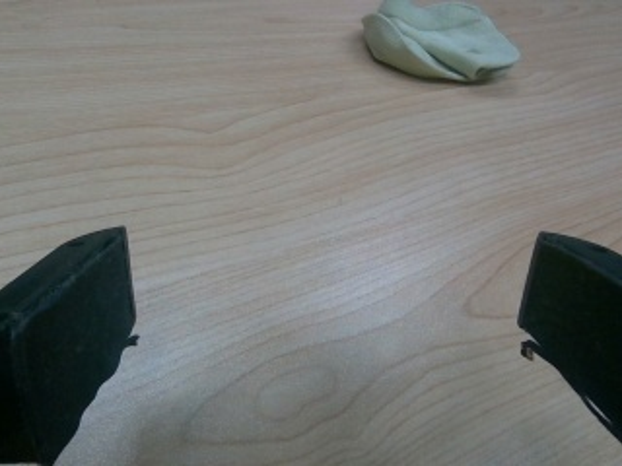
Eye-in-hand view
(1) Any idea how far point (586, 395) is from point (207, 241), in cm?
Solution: 11.3 cm
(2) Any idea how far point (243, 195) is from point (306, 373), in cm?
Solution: 7.5 cm
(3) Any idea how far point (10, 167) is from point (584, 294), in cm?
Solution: 18.4 cm
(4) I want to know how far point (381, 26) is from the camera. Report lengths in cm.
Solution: 24.9 cm
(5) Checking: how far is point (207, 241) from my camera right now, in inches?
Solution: 5.8 in
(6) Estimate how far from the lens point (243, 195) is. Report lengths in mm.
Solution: 165 mm
